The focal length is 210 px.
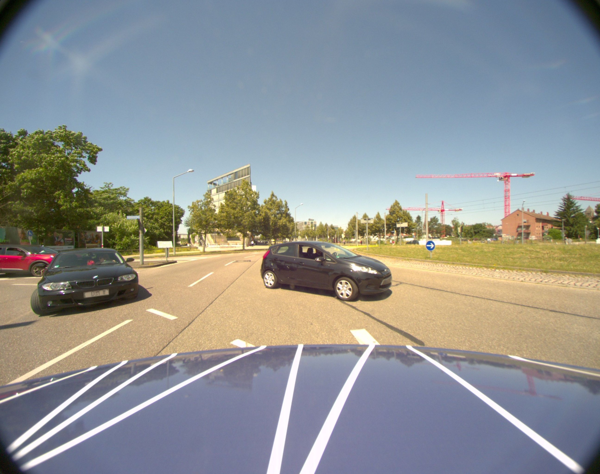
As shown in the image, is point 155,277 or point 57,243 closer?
point 155,277

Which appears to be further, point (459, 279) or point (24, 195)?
point (24, 195)

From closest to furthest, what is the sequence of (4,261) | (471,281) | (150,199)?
(471,281) → (4,261) → (150,199)

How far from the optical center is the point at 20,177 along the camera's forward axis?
865 inches

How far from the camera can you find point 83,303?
4.60 metres

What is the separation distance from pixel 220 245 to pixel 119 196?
26.8 m

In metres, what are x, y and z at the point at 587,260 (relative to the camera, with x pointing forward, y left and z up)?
(9.86, -13.40, -0.98)

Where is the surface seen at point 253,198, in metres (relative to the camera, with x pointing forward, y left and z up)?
(37.21, 8.47, 7.16)

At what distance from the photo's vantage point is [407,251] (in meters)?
18.5

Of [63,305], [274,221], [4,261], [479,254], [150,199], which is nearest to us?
[63,305]

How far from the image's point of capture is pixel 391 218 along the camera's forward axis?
7045 cm

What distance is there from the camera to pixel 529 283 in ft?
21.6

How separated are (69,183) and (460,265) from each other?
41460 mm

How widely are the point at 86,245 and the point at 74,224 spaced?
3110 mm

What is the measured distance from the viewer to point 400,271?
9.67m

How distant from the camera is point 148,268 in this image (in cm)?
1276

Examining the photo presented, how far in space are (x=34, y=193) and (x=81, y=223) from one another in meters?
5.29

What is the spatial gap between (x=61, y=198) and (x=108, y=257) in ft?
84.1

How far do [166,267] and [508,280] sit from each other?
17.4 meters

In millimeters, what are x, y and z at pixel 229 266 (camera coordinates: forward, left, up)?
(13142, 4492, -1709)

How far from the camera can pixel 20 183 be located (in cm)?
2162

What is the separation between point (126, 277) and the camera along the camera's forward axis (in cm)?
551

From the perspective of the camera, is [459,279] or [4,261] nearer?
[459,279]
